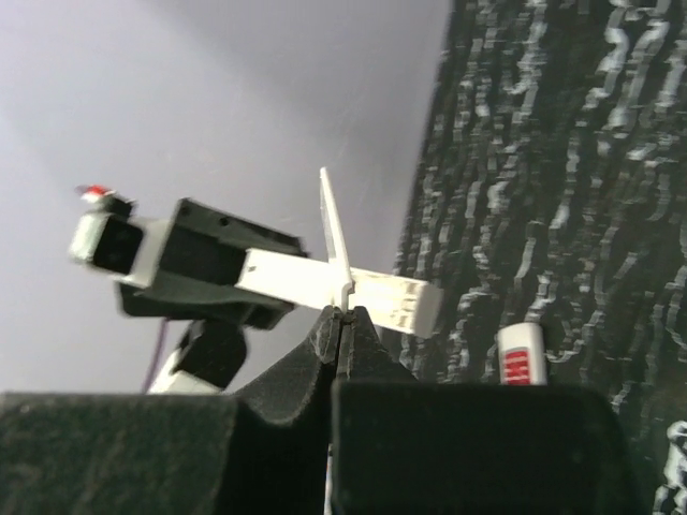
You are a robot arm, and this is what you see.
how far is the spot at x=426, y=136 from the spot at x=55, y=356 in real life
Give it in cm. No need to be exact. Answer: 71
What distance is the spot at x=137, y=329 from the camera at in cm? No need to be exact. Answer: 79
Is the spot at x=50, y=384 out past 130 centimetres from the camera? (Y/N) Answer: N
Verify: the spot at x=623, y=425 has smaller depth from the camera than the spot at x=426, y=136. (Y/N) Answer: Y
Length of the straight line joining the spot at x=50, y=384 and the spot at x=137, y=329 in cm? No need to be exact. Answer: 16
Need depth of the spot at x=77, y=269 from the camera. Give it in cm. No need to be exact. Answer: 74
Find the distance between the spot at x=158, y=165 and the camera. Give it in cm. No need to be exact. Answer: 74
